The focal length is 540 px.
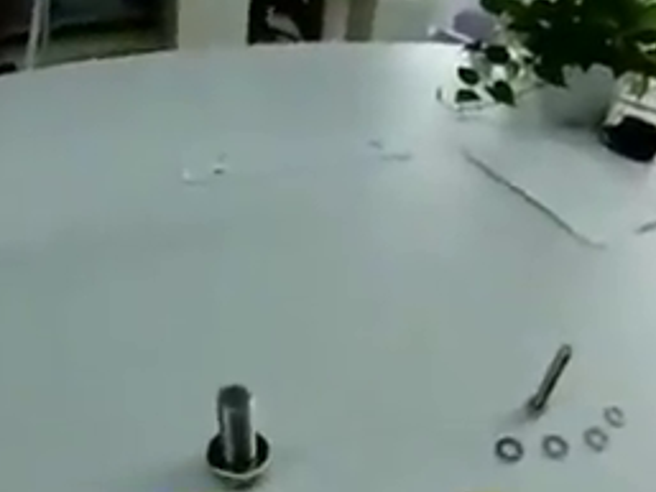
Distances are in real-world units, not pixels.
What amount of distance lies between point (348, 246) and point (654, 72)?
2.422ft

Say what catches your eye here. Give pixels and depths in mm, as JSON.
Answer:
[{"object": "loose bolt", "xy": [547, 381], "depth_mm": 336}, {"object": "threaded stud", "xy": [236, 432], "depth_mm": 268}, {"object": "potted plant", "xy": [588, 24], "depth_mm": 789}, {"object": "white table", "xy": [149, 258], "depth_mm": 462}, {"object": "paper sheet", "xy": [583, 177], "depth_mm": 718}]

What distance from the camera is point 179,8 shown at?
2724mm

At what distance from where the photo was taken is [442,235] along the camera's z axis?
0.54 m

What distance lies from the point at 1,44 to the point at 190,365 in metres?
5.28

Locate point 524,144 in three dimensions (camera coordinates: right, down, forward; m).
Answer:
(0.304, -0.160, 0.791)

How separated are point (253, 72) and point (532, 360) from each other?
755mm

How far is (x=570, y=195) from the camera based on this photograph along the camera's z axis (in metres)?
0.66

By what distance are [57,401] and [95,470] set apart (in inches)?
2.53

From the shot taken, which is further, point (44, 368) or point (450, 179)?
point (450, 179)

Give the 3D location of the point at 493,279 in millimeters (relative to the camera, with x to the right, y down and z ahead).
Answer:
(154, 30, 485)

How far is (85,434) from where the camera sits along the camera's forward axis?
30.3 centimetres

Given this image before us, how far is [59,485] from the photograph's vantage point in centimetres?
27.0

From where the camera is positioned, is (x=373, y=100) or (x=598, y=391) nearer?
(x=598, y=391)

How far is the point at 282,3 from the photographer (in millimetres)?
4027

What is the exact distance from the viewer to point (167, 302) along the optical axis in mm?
418

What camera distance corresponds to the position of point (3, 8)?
4.27 meters

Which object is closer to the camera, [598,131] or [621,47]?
[621,47]
